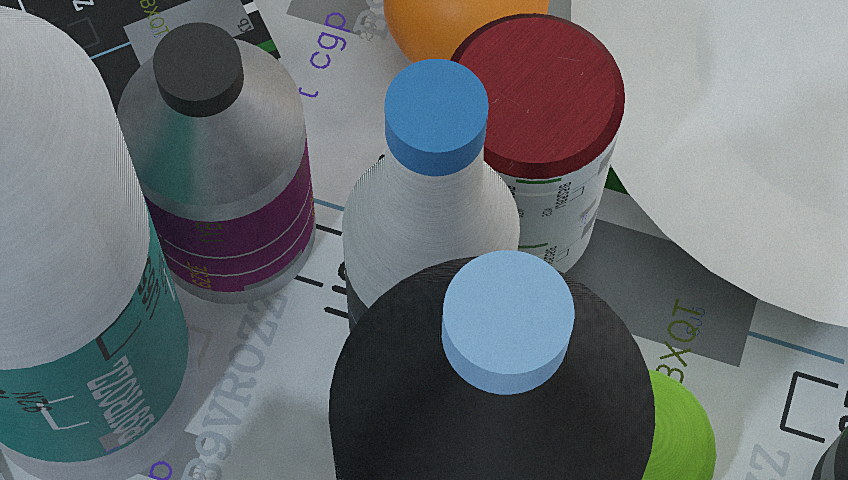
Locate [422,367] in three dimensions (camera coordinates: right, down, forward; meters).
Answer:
(0.000, 0.031, 0.438)

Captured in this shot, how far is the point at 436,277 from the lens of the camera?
0.476 m

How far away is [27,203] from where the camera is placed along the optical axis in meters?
0.485

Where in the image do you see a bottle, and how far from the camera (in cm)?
(491,380), 40.9 cm

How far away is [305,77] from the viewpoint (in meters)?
0.777

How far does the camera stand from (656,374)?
679mm

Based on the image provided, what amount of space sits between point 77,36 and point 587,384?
397 millimetres

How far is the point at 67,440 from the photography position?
2.115 ft

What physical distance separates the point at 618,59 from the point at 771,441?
17.3 cm

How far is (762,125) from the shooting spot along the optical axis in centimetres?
76.7

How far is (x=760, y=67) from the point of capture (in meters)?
0.777

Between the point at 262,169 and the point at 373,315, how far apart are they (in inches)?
6.68

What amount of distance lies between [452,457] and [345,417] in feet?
0.137

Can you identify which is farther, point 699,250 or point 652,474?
point 699,250

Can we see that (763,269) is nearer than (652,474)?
No

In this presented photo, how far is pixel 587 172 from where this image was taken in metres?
0.643

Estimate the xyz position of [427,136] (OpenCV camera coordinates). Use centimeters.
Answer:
(0.1, -3.0, 51.3)

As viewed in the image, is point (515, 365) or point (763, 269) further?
point (763, 269)
